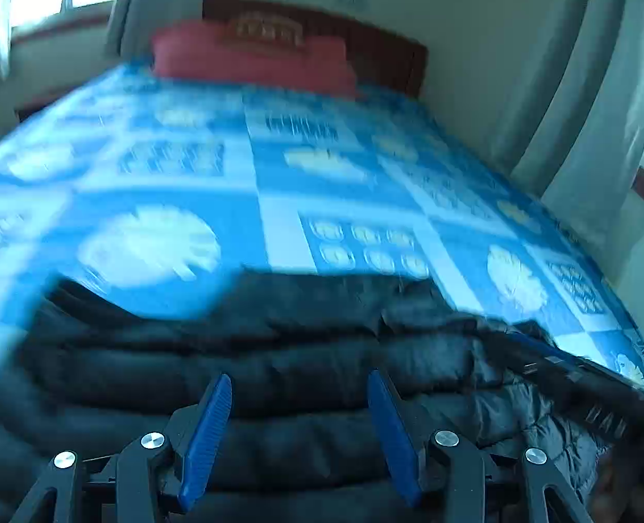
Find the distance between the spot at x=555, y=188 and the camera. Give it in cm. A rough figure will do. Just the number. 63
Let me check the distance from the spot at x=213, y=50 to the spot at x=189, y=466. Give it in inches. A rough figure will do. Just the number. 52
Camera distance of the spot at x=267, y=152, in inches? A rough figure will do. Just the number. 21
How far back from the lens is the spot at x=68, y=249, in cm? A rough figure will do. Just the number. 25
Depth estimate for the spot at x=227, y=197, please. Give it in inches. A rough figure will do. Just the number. 15
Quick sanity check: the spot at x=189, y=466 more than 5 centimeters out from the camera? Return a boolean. true
